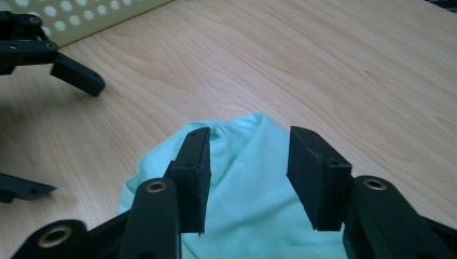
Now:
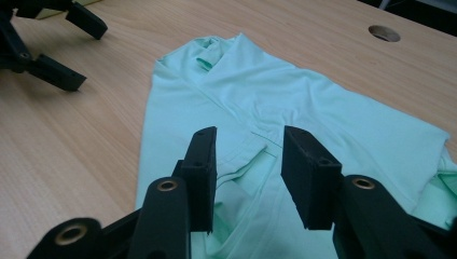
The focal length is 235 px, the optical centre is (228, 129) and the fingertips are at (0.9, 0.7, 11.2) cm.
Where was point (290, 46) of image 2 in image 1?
[368, 121]
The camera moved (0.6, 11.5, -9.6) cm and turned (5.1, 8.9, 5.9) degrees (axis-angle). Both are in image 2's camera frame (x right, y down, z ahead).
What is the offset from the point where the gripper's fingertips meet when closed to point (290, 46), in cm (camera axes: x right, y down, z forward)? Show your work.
Same point in image 1: (368, 121)
Lens distortion: small
Without the rotation = (368, 121) rotated by (-5.1, -8.9, -5.9) degrees = (322, 130)
Shift in y = 130 - 46 = 84 px
Pixels from centre = 130 - 129 = 1 px
Depth = (focal length × move down - pixels from centre × move ahead) / shift = (235 × 11.5 - 1 × (-9.6)) / 84 = (2702.5 - (-9.6)) / 84 = 2712.1 / 84 = 32.3 cm
Right of the camera = (x - centre x) × depth / focal length = (290 - 228) × 32.3 / 235 = 8.5 cm
Down from the camera = (y - centre y) × depth / focal length = (46 - 129) × 32.3 / 235 = -11.4 cm
Offset = (right, down, depth) - fingertips = (8.5, -11.4, 32.3) - (0.9, 0.7, 11.2) = (7.6, -12.1, 21.1) cm
Between the fingers? no
